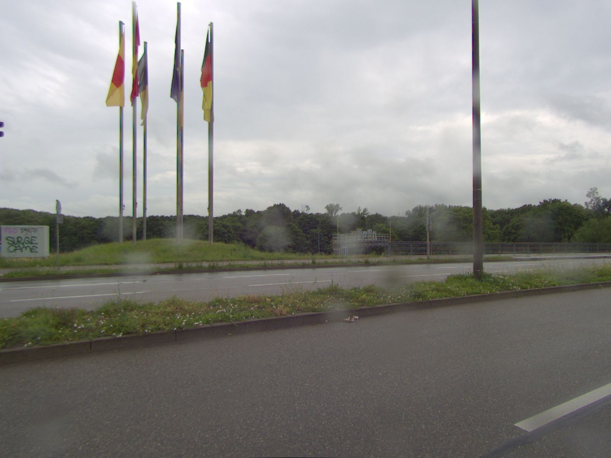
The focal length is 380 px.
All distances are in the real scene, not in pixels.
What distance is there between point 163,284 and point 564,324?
9749 mm

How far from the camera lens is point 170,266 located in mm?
17114

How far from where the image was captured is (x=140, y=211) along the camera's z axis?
1407 inches

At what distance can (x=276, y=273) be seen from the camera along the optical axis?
1444 centimetres

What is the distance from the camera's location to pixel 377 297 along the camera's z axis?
717 centimetres

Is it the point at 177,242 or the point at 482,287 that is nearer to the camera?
the point at 482,287

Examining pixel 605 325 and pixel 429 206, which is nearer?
pixel 605 325

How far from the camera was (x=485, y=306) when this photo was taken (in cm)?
743

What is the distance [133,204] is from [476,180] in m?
27.2

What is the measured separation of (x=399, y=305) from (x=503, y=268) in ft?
17.7

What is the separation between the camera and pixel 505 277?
961 cm

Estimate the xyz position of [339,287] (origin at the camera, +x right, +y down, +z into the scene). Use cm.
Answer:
(66, 112, 750)

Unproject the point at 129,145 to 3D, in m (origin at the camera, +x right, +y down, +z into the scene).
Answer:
(-14.05, -6.37, 29.61)

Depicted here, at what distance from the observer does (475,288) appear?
8.64 metres

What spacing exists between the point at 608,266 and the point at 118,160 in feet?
110

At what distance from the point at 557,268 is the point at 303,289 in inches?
356

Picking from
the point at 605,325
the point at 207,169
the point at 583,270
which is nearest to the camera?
the point at 605,325

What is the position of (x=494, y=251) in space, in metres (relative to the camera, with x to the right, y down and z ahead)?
(14.65, 1.70, 29.62)

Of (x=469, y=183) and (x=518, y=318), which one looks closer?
(x=518, y=318)

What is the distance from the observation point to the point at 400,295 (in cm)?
746

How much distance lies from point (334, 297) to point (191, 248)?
19966 mm

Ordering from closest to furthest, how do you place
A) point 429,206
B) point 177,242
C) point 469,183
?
point 469,183, point 429,206, point 177,242

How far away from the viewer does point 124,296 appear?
234 inches
